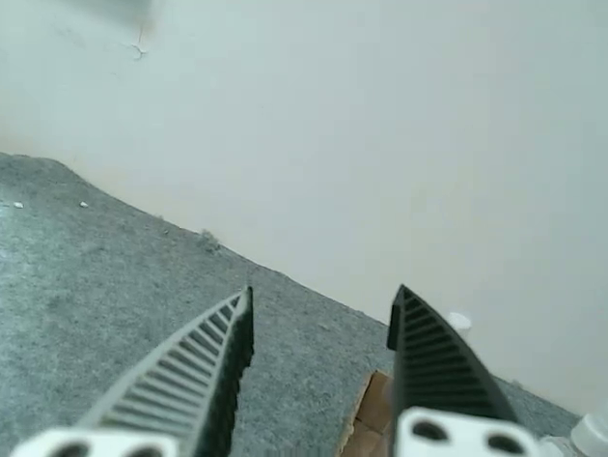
Prompt: Can you tell how far the surface at 149,42 is from the camera?
Response: 22.5 inches.

Prompt: I'm wondering how far the surface at 447,27 is from the surface at 36,153.
Response: 24.6 inches.

Prompt: Depth check: is the surface at 447,27 in front of the surface at 142,179 from the camera's point of view? Yes or no?
Response: Yes.

Prompt: How long would a straight line from the surface at 388,142 to the surface at 142,179 be?
Response: 14.4 inches.

Prompt: Which object, the surface at 36,153 or the surface at 208,120, has more distance to the camera?
Response: The surface at 36,153.

Prompt: Using depth, how far is the surface at 208,120 from the surface at 284,243?
Response: 7.6 inches.

Prompt: How far is the surface at 388,142 from me, looking through this camera?
Response: 20.4 inches.

Prompt: How far back from the lens is the surface at 284,243?
Response: 23.8 inches.

